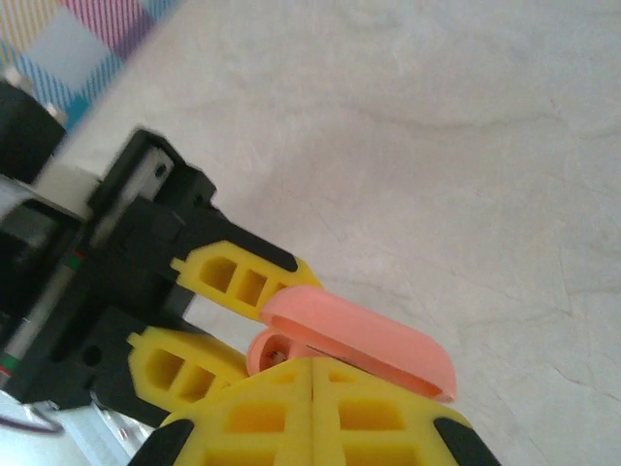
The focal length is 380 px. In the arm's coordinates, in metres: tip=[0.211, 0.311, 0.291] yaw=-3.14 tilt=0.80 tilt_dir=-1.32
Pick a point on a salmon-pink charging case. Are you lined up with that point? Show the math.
Salmon-pink charging case: at (309, 320)
Where the gripper would land if lowered vertically: (389, 362)
Gap right in the picture ~ -0.003 m
Gap up in the picture ~ 0.015 m
Picture right, in the arm's axes = (cos(yaw), sin(yaw)) = (cos(-3.14), sin(-3.14)) = (-1.000, -0.002)
Picture up, in the arm's axes = (-sin(yaw), cos(yaw)) = (0.002, -1.000)
Move = gap right * picture right + gap up * picture up = -0.003 * (-1.000, -0.002) + 0.015 * (0.002, -1.000) = (0.003, -0.015) m
Target = tip + move = (0.211, 0.311) + (0.003, -0.015) = (0.214, 0.296) m
Distance to move = sqrt(0.003**2 + (-0.015)**2) = 0.015 m
Lined up (within 0.02 m)? 0.015 < 0.02, so yes
